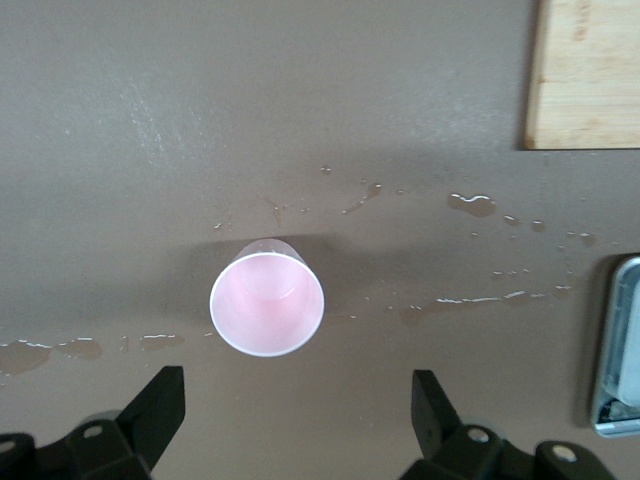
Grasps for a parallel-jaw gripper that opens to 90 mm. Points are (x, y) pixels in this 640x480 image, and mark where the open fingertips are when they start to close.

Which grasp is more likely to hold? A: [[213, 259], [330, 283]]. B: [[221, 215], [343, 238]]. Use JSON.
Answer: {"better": "A", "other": "slips"}

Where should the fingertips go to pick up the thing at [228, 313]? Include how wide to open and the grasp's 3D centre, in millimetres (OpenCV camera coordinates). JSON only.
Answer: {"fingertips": [[207, 288], [327, 292]], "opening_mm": 90, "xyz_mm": [-41, 35, 294]}

